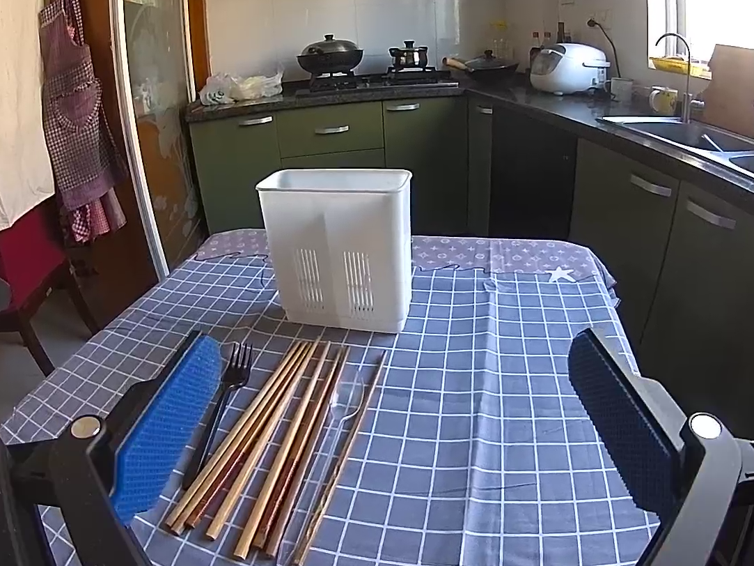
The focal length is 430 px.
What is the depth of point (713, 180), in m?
0.622
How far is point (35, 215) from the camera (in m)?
1.090
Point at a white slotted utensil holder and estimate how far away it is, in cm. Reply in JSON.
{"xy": [341, 242], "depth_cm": 39.7}
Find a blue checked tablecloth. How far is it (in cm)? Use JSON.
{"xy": [498, 456], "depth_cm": 28.0}
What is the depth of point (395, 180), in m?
0.417
